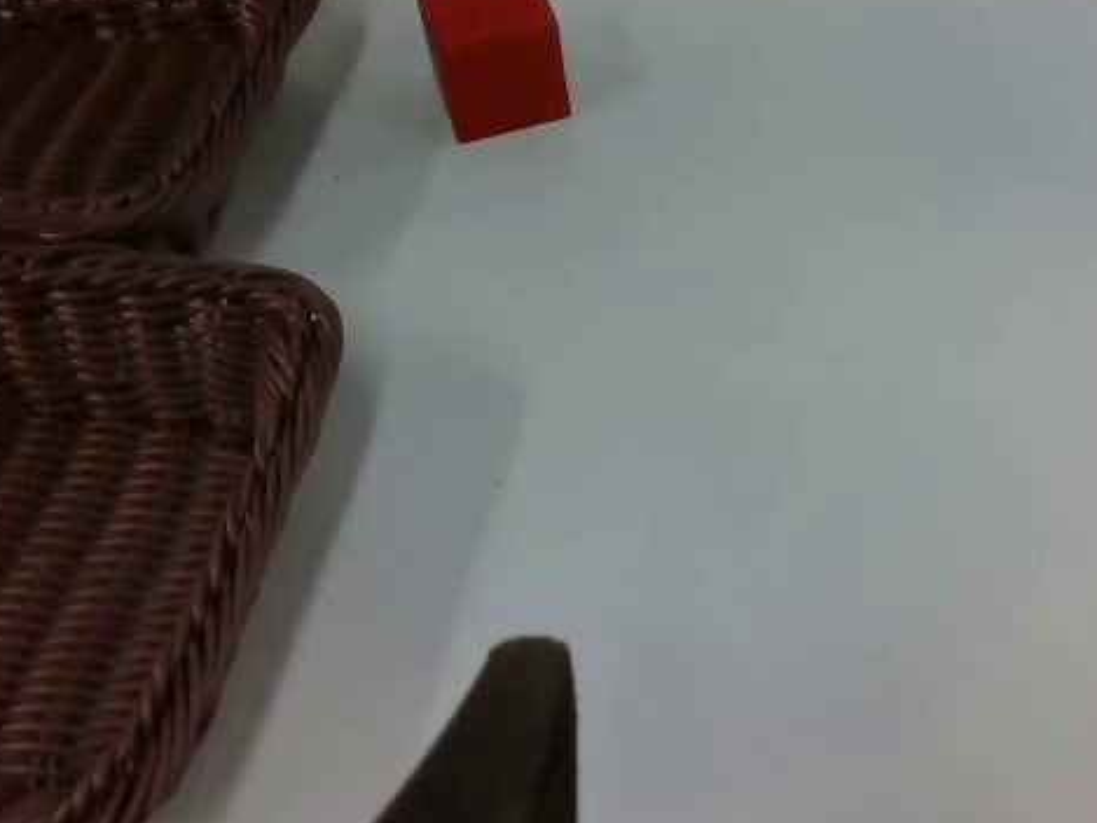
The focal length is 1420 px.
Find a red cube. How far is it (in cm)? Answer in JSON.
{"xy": [492, 47], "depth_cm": 55.2}
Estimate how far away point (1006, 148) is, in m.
0.555
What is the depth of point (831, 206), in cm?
54.2
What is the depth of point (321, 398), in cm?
42.6
